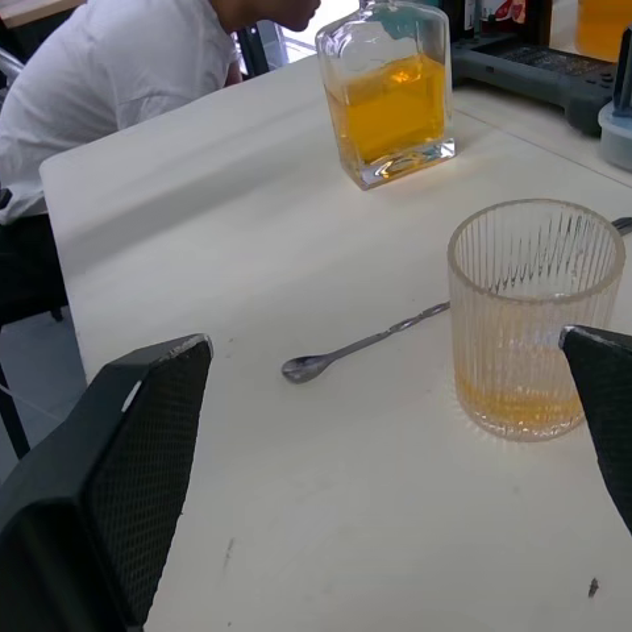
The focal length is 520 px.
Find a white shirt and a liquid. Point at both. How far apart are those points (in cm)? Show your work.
White shirt: at (123, 62), depth ≈ 79.3 cm
Liquid: at (389, 111), depth ≈ 40.2 cm
Difference across the image ≈ 43.7 cm
Depth difference = 79.3 - 40.2 = 39.1 cm
Distance = √(difference across the image² + depth difference²) = √(43.7² + 39.1²) = 58.6 cm
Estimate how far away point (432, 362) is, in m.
0.29
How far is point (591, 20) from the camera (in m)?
0.51
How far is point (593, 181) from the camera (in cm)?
38.8
